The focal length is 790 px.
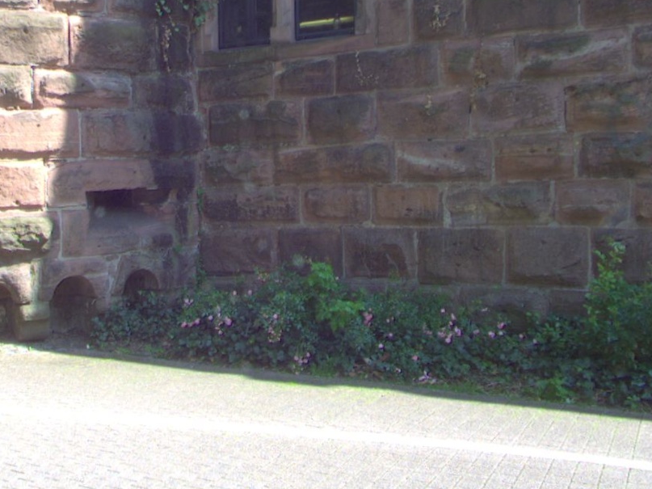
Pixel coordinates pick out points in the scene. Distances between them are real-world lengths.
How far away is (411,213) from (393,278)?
24.1 inches

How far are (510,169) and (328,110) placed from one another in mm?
1644

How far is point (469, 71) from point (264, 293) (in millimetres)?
2733

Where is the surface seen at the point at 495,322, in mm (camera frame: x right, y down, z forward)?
(1251, 572, 6411)

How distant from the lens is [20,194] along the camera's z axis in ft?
21.6

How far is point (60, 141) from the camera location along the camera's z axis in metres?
6.79

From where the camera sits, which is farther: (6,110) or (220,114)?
(220,114)

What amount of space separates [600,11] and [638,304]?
220 centimetres

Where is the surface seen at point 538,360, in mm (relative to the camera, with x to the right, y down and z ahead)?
(1611, 862, 6631)

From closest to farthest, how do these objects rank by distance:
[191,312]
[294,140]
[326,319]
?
[326,319] < [191,312] < [294,140]

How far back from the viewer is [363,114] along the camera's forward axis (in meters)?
7.28

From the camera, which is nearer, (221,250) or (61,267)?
(61,267)

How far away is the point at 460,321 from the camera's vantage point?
638 cm

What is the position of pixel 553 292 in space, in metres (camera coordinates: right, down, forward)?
(1.80, 0.37, 6.95)

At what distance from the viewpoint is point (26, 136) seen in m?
6.57

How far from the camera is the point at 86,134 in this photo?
22.7ft

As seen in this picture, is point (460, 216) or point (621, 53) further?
point (460, 216)

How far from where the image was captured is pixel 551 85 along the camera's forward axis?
6.82m

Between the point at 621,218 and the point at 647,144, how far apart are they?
0.58 metres

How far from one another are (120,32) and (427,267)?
344cm

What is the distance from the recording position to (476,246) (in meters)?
7.12

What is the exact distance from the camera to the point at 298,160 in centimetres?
759

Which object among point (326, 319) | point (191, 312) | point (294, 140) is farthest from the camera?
point (294, 140)
